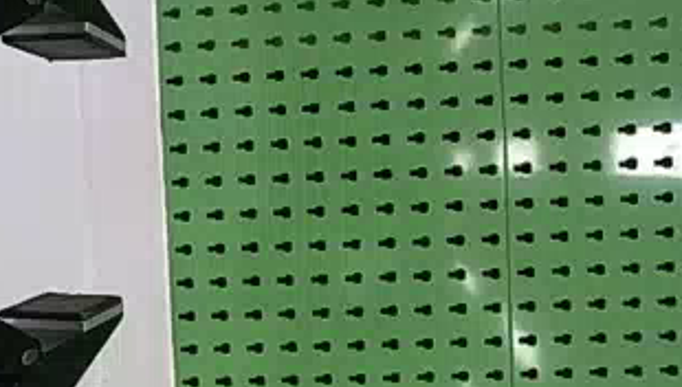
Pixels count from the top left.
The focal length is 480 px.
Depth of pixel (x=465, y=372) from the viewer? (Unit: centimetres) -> 65.8
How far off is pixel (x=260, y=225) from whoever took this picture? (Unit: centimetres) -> 64.2
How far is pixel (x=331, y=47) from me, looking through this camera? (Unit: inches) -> 24.7
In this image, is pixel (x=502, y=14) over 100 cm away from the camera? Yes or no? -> No.
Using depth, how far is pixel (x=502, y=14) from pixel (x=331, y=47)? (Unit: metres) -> 0.230
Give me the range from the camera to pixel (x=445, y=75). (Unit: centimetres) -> 62.6
